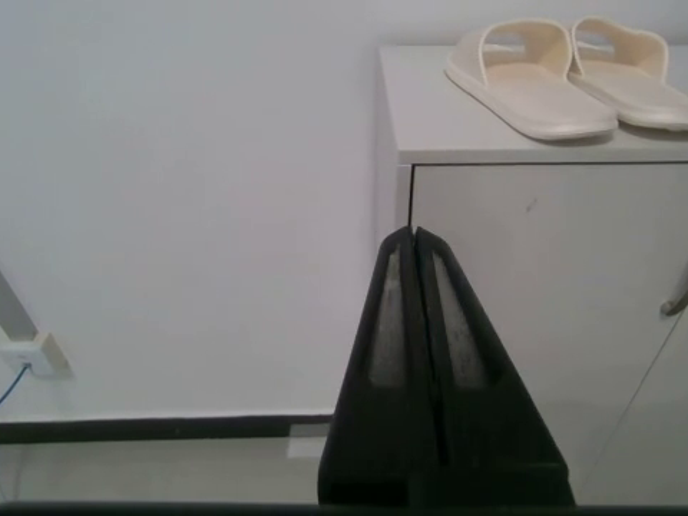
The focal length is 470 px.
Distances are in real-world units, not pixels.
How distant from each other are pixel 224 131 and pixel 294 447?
544 mm

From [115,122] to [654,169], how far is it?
48.5 centimetres

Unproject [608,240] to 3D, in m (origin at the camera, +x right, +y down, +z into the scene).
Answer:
(0.170, -0.012, 0.291)

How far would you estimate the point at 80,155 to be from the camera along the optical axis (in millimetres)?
521

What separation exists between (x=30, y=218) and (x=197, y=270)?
0.191 meters

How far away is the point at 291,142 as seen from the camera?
508 millimetres

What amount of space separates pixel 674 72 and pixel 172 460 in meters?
0.851

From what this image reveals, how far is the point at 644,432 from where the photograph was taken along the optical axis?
43.1 centimetres

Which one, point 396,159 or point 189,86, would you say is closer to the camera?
point 396,159

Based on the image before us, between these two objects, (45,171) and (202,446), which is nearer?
(45,171)

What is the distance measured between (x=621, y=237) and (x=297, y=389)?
57.0 centimetres

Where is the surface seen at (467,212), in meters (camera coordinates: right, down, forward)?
(0.073, -0.027, 0.275)

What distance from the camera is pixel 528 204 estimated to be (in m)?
0.273

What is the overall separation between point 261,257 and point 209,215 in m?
0.080

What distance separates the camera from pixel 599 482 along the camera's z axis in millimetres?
491

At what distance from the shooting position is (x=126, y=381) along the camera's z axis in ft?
2.418

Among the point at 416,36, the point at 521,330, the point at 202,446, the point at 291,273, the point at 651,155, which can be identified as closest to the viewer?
the point at 651,155

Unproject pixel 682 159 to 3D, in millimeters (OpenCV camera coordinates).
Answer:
(196, -57, 259)

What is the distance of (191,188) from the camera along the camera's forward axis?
543mm

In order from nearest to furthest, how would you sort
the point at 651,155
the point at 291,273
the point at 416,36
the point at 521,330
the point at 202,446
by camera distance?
the point at 651,155
the point at 521,330
the point at 416,36
the point at 291,273
the point at 202,446

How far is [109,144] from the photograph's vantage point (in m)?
0.513

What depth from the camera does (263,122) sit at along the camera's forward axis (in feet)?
1.632

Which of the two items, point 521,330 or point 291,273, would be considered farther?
point 291,273
